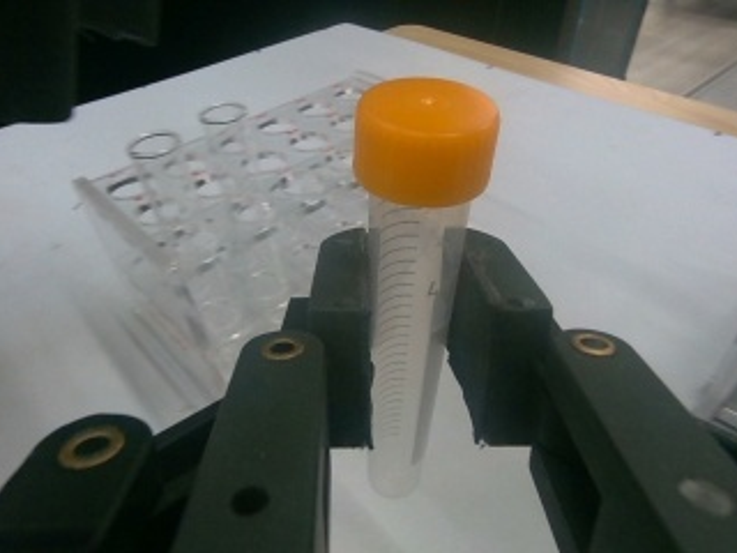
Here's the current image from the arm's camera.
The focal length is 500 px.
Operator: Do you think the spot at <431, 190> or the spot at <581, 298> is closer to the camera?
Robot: the spot at <431, 190>
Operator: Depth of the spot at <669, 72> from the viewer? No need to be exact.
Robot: approximately 223 cm
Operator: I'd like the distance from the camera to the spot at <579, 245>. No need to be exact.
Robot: approximately 27 cm
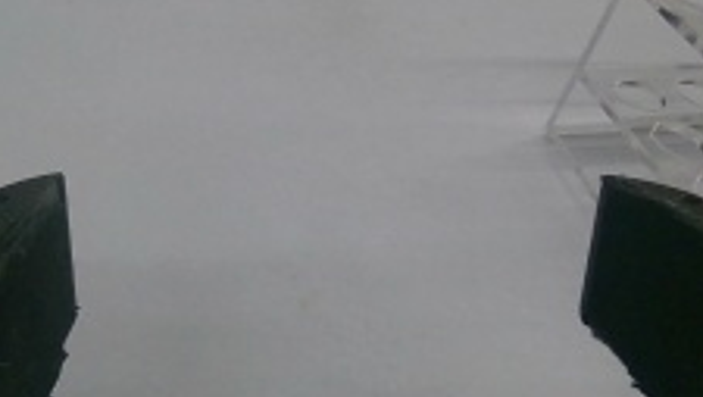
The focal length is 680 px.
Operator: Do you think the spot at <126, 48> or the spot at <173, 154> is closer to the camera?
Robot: the spot at <173, 154>
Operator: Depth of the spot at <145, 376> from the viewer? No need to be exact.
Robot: approximately 17 cm
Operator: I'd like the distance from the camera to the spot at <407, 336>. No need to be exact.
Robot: approximately 20 cm
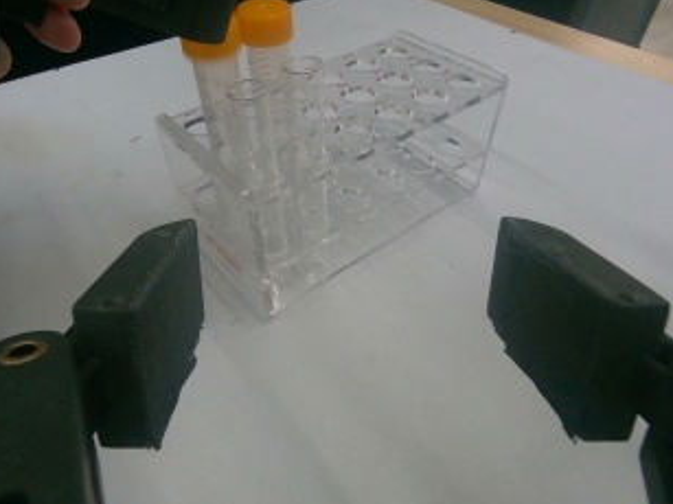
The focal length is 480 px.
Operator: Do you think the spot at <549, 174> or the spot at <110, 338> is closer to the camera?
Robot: the spot at <110, 338>
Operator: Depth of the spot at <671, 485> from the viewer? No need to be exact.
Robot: approximately 6 cm
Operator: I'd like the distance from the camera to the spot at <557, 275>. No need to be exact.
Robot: approximately 8 cm
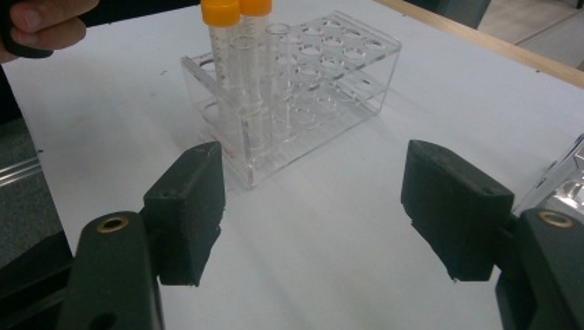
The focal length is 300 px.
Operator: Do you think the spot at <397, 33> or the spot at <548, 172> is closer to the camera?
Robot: the spot at <548, 172>
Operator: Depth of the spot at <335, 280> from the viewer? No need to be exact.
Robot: approximately 18 cm
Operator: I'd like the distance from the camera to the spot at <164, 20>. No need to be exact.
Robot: approximately 42 cm
